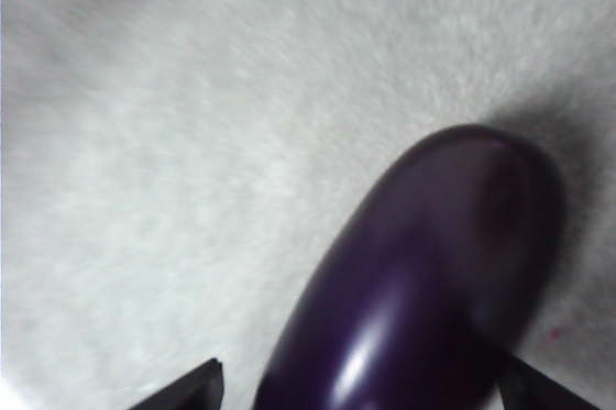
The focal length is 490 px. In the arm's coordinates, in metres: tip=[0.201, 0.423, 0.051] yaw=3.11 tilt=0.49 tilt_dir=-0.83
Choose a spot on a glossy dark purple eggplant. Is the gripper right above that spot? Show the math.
Glossy dark purple eggplant: at (406, 343)
Where the gripper would land: (364, 372)
Gap right in the picture ≈ 0.016 m
Gap up in the picture ≈ 0.012 m
Picture right, in the arm's axes = (cos(yaw), sin(yaw)) = (cos(3.11), sin(3.11)) = (-1.000, 0.032)
Picture up, in the arm's axes = (-sin(yaw), cos(yaw)) = (-0.032, -1.000)
Move = gap right × picture right + gap up × picture up = 0.016 × (-1.000, 0.032) + 0.012 × (-0.032, -1.000) = (-0.016, -0.011) m
Target = tip + move = (0.201, 0.423) + (-0.016, -0.011) = (0.185, 0.412) m
Length of the move = √((-0.016)² + (-0.011)²) = 0.019 m
Lined up (within 0.02 m)? 0.019 < 0.02, so yes
